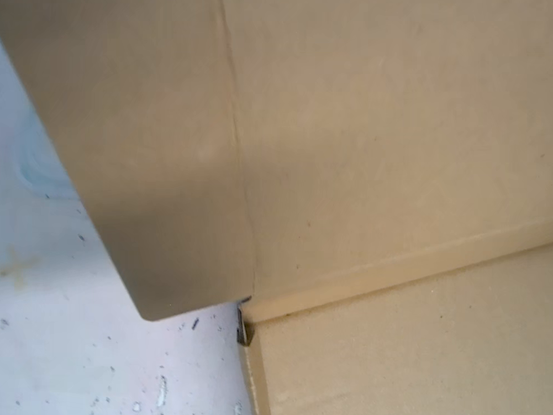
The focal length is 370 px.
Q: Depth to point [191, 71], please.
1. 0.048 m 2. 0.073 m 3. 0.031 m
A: 2. 0.073 m
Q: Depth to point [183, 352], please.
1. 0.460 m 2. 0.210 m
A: 2. 0.210 m
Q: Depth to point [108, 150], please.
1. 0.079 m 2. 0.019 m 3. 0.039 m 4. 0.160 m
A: 1. 0.079 m
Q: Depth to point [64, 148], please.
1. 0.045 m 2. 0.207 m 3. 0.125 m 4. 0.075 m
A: 4. 0.075 m
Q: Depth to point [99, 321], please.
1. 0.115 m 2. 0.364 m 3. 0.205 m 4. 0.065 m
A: 3. 0.205 m
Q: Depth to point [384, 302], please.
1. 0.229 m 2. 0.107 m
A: 1. 0.229 m
